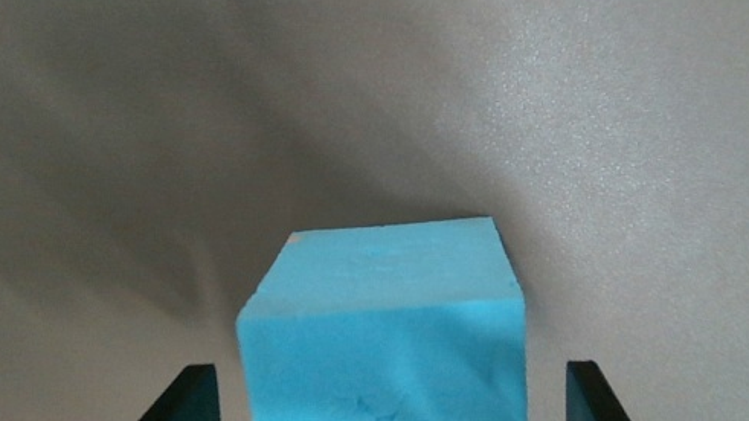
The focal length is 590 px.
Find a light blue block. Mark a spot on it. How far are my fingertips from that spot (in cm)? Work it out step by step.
Where the fingertips would meet: pixel (393, 371), depth ~ 16.4 cm
Light blue block: pixel (383, 333), depth ~ 12.3 cm
Forward = object depth - fingertip depth = 12.3 - 16.4 = -4.1 cm
Right of the fingertips ~ 0.1 cm
Down from the fingertips ~ -2.3 cm
Total distance = sqrt(forward**2 + right**2 + down**2) = sqrt((-4.1)**2 + 0.1**2 + (-2.3)**2) = 4.7 cm
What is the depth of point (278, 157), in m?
0.173
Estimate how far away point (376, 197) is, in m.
0.176
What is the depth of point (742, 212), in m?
0.181
